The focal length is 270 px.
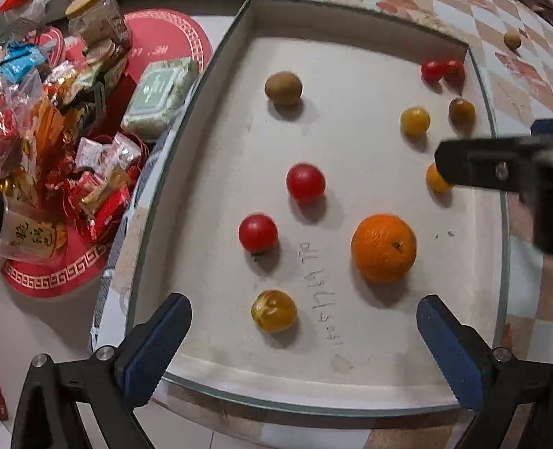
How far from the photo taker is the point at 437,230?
0.157 m

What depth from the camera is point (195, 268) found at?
0.159 m

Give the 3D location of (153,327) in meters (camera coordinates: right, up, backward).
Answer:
(-0.044, -0.036, -0.084)

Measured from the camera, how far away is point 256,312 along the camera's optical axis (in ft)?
0.443

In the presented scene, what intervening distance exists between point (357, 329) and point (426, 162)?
0.405 feet

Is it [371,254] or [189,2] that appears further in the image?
[189,2]

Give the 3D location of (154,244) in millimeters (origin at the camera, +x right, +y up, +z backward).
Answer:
(-69, -12, -143)

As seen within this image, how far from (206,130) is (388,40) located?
0.184 metres

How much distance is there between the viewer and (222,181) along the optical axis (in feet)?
0.561

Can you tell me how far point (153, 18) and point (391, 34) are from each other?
65.6cm

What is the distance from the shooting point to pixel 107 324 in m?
0.157

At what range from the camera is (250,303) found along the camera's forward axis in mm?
152

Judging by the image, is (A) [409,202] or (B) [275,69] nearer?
(A) [409,202]

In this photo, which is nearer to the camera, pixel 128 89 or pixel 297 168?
pixel 297 168

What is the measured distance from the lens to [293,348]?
0.144 meters

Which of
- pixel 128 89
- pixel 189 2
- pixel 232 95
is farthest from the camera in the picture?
pixel 189 2

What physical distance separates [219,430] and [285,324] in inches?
3.74

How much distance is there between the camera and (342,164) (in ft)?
0.554

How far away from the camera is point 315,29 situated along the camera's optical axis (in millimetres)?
203

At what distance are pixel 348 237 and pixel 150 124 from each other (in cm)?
34.1

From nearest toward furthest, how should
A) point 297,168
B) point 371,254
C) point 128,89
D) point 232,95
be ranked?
point 371,254 < point 297,168 < point 232,95 < point 128,89

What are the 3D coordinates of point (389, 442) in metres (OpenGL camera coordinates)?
(0.070, -0.146, -0.125)

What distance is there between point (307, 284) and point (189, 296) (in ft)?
0.235
